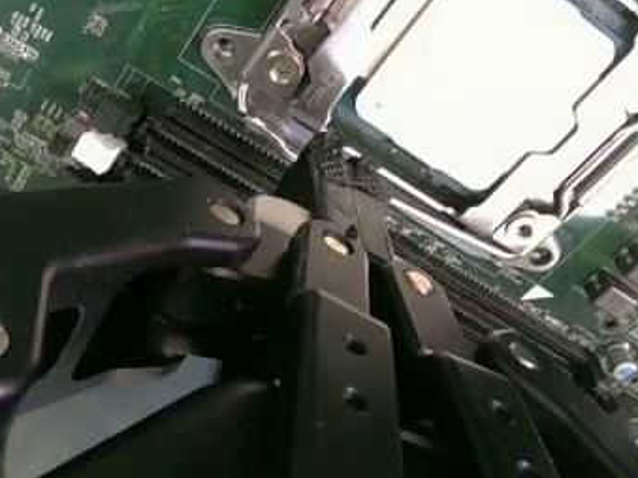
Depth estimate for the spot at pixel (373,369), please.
3.6 inches

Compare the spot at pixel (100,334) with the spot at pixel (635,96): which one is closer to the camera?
the spot at pixel (100,334)

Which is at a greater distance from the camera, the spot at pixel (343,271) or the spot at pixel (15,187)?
the spot at pixel (15,187)

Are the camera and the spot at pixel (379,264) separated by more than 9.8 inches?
nope

